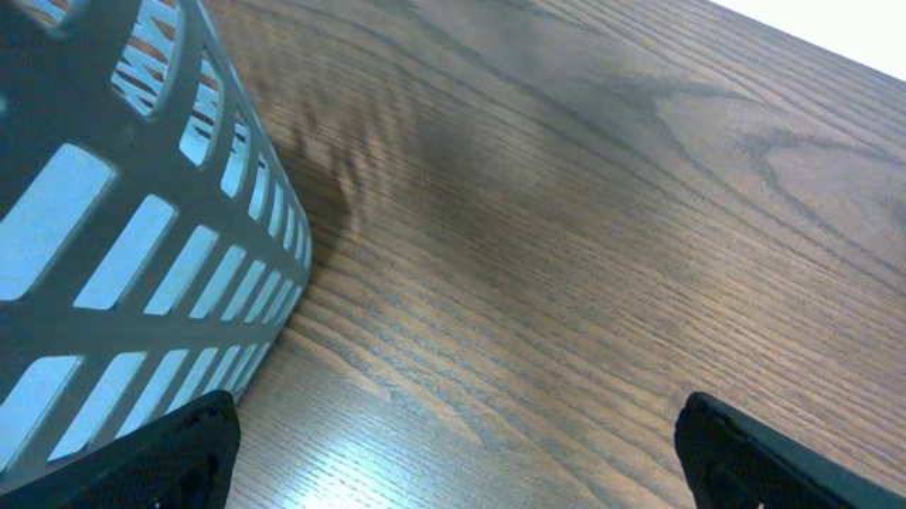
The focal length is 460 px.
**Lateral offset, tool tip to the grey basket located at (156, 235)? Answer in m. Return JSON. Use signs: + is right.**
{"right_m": -0.06}

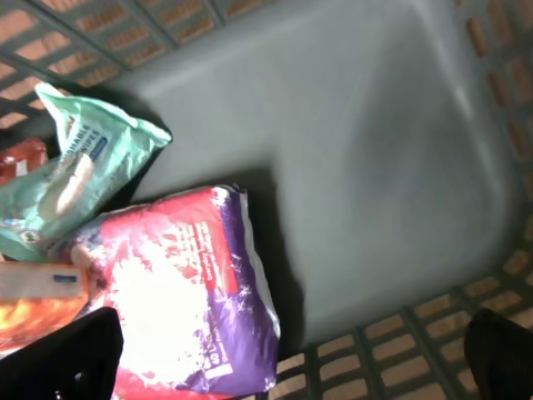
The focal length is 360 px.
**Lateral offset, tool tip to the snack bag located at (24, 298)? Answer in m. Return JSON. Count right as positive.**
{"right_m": -0.14}

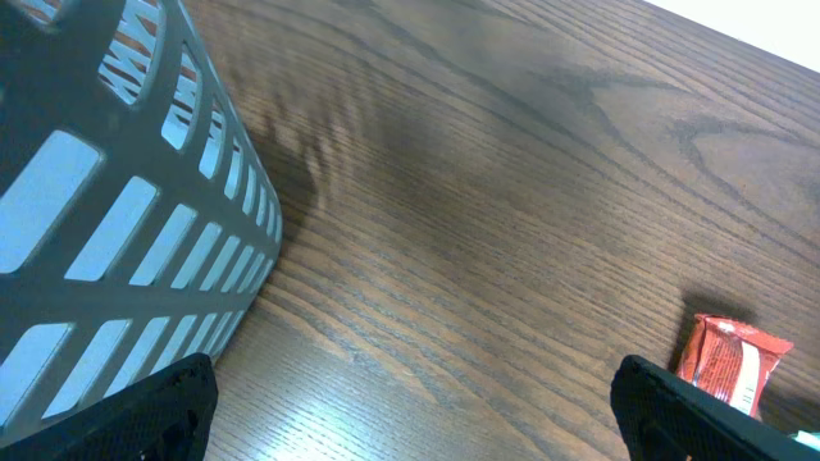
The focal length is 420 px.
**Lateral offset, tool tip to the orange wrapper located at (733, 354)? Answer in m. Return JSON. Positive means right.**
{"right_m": 0.19}

